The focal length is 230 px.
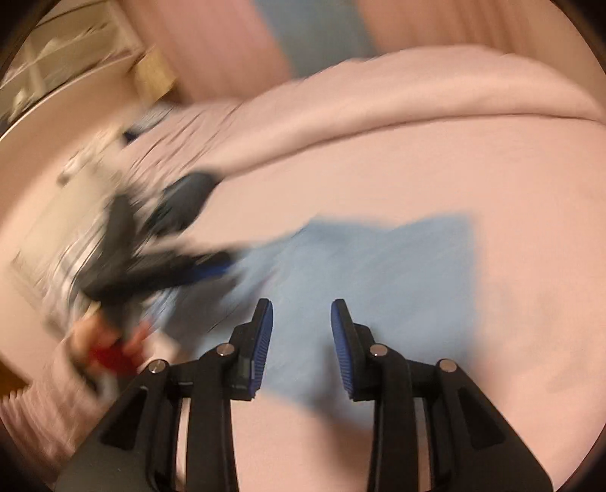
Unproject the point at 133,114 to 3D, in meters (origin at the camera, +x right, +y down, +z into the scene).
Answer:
(-1.145, -0.897, 1.060)

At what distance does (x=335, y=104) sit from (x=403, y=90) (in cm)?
16.1

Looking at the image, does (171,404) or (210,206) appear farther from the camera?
(210,206)

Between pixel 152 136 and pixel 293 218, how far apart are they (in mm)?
935

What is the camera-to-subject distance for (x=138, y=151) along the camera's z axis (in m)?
0.760

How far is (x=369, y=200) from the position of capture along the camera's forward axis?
0.311 m

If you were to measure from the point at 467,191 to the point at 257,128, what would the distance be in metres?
0.598

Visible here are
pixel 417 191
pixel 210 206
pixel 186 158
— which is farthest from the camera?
pixel 186 158

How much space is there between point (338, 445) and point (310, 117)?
0.558 metres

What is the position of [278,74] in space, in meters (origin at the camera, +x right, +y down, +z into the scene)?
(-0.133, -0.954, 1.021)

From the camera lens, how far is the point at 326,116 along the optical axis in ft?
1.465

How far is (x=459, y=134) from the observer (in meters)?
0.309

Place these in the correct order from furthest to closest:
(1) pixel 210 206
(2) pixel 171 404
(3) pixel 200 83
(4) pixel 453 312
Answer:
(3) pixel 200 83 → (1) pixel 210 206 → (4) pixel 453 312 → (2) pixel 171 404

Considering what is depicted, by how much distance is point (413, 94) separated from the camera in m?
0.346

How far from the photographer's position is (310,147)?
0.505 m

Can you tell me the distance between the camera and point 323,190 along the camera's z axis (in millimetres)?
378

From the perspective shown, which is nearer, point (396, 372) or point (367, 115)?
point (396, 372)

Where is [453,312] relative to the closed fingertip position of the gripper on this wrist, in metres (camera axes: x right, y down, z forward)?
(0.118, 0.015, 0.022)

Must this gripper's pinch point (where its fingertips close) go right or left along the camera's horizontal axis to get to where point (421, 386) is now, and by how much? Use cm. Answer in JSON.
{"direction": "right", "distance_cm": 4.6}

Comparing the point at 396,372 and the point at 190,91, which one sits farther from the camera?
the point at 190,91

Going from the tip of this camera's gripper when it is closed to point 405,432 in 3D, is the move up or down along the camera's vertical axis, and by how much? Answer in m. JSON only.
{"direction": "down", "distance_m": 0.019}

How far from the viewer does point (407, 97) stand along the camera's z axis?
1.159 feet

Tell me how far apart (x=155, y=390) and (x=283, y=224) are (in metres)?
0.319

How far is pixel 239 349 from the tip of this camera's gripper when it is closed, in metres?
0.048

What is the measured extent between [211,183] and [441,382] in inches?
26.87

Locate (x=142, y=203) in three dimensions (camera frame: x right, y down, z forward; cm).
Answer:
(-58.0, -16.0, 68.9)

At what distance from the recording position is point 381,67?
602 mm
